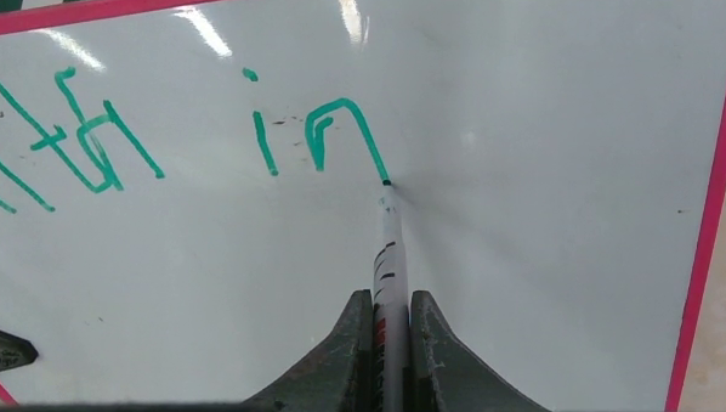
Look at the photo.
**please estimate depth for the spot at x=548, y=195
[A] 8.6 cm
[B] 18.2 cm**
[B]

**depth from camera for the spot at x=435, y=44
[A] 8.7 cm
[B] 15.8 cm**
[B]

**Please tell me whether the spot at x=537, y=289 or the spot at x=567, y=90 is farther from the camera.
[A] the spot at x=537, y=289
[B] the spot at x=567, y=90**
[A]

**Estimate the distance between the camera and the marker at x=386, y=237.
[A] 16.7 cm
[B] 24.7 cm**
[A]

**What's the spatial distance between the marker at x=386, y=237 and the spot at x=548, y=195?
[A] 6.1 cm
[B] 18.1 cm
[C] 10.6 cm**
[A]

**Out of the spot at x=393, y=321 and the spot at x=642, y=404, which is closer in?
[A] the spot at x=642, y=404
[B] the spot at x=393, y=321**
[B]

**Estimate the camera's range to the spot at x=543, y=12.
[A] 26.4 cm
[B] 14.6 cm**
[B]

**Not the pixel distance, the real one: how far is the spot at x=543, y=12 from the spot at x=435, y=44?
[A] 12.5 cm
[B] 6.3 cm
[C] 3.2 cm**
[C]

